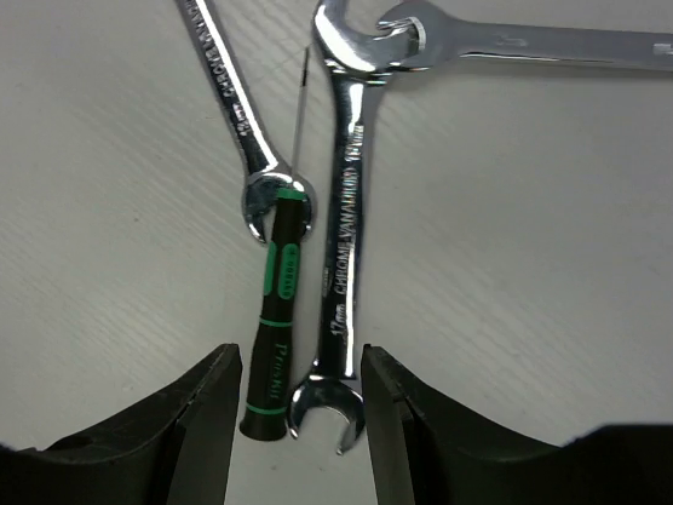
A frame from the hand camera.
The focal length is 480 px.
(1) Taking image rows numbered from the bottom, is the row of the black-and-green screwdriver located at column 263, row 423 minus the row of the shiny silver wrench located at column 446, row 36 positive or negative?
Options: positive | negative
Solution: negative
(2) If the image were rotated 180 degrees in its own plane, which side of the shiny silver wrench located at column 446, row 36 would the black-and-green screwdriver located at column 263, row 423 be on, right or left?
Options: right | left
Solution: right
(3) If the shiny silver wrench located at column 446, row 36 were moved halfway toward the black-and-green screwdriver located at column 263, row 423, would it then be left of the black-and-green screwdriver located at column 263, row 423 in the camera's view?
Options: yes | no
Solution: no
